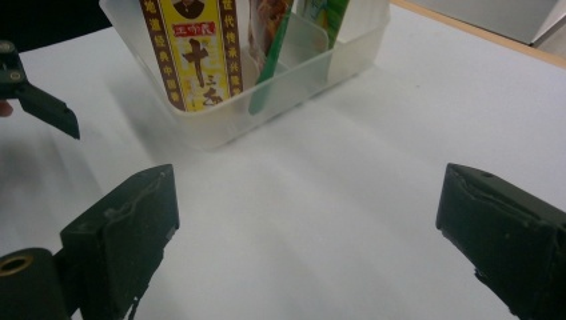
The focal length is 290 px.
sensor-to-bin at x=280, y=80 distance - 23 cm
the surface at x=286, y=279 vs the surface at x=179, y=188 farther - the surface at x=179, y=188
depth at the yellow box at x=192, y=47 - 20 cm
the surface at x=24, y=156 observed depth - 25 cm
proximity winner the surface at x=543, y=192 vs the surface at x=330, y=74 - the surface at x=543, y=192
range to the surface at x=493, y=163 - 23 cm
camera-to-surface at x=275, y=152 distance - 24 cm
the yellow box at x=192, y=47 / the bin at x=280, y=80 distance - 7 cm
